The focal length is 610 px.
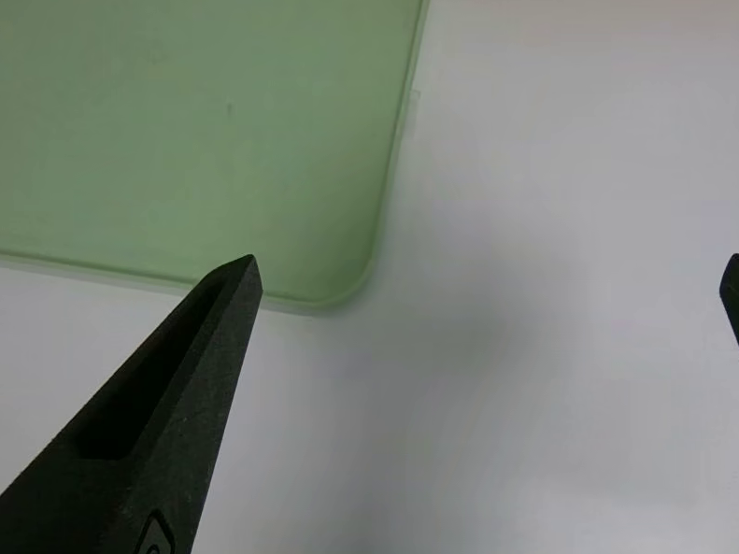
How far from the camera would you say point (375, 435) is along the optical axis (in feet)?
1.03

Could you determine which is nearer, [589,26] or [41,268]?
[589,26]

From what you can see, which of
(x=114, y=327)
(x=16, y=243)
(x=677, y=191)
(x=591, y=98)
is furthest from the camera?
(x=16, y=243)

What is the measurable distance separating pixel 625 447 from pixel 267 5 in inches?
13.29

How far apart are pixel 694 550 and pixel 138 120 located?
1.292 feet

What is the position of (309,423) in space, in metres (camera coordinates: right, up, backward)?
(-0.031, -0.078, -0.325)

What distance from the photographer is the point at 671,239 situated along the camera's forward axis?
1.007 ft

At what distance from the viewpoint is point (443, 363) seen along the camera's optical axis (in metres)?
0.32

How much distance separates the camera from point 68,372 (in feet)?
1.19

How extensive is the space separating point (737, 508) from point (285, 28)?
0.37 metres

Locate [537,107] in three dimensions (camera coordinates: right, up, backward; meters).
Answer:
(0.097, 0.097, -0.343)

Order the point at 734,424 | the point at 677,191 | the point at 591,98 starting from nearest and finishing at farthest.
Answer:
the point at 734,424
the point at 677,191
the point at 591,98

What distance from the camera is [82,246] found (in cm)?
38.1

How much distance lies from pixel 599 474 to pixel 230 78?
1.026ft

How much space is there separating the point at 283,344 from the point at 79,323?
0.12 m

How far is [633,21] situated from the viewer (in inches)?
13.54

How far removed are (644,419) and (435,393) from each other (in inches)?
4.17

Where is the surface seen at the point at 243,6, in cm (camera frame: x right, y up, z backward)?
(-7.8, 17.1, -40.1)

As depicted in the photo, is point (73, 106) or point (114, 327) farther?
point (73, 106)

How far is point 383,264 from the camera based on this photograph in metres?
0.34

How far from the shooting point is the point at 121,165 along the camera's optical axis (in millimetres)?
389

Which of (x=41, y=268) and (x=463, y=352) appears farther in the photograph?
(x=41, y=268)

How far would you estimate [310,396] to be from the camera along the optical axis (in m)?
0.33
